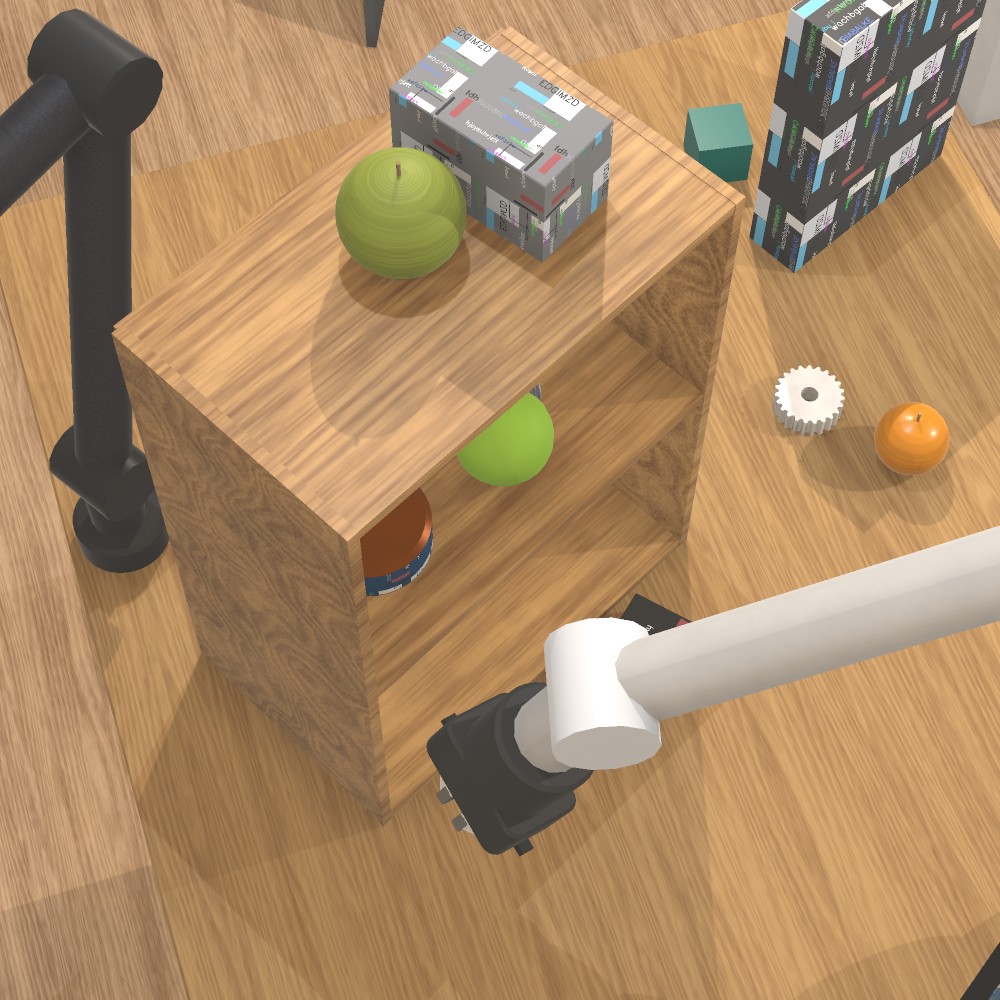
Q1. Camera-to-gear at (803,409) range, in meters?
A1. around 1.67 metres

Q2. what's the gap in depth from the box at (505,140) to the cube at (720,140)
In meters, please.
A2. around 0.59 metres

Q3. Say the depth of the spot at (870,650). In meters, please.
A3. around 1.11 metres

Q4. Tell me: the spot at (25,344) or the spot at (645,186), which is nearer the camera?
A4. the spot at (645,186)

